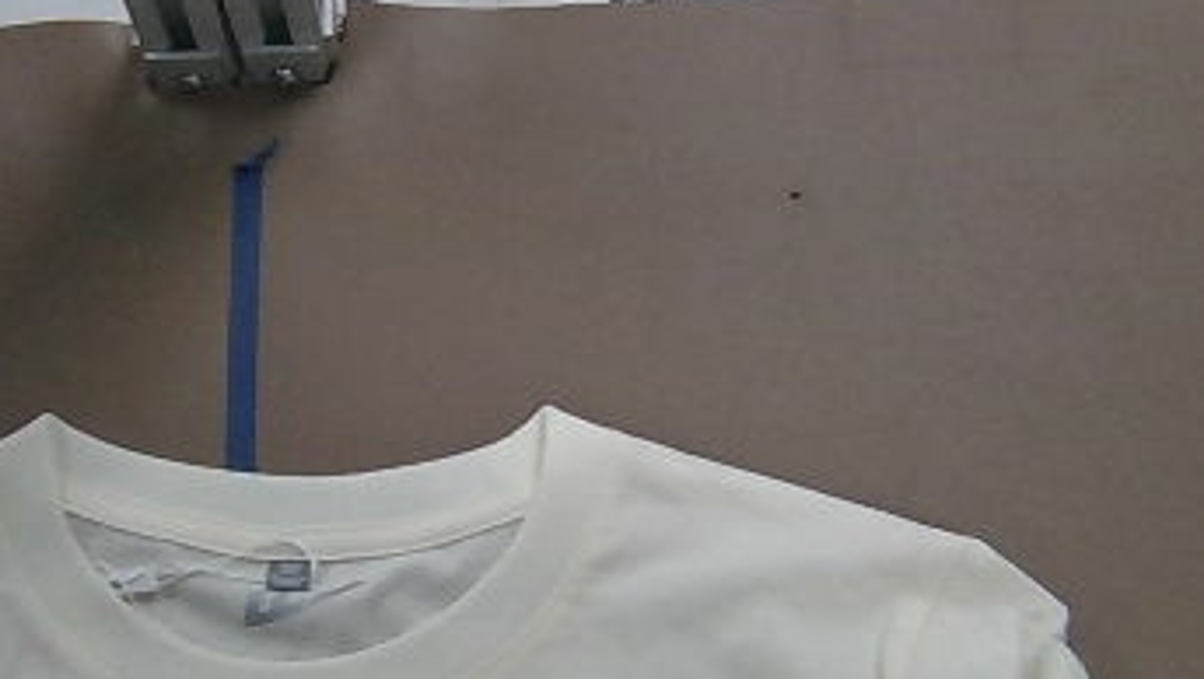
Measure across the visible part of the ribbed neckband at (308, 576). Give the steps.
True size: about 17.4 cm
Opposite edges: (20, 581), (570, 573)
Size in pixels = sqrt((570 - 20)^2 + (581 - 573)^2) = 550 px
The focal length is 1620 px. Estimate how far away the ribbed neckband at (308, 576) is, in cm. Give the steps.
Depth = focal length * true size / size in pixels = 1620 * 17.4 / 550 = 51.3 cm
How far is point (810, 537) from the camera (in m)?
0.501
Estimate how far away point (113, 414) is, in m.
0.533
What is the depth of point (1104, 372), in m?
0.513
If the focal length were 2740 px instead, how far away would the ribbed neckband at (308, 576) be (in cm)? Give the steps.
Depth = focal length * true size / size in pixels = 2740 * 17.4 / 550 = 86.7 cm
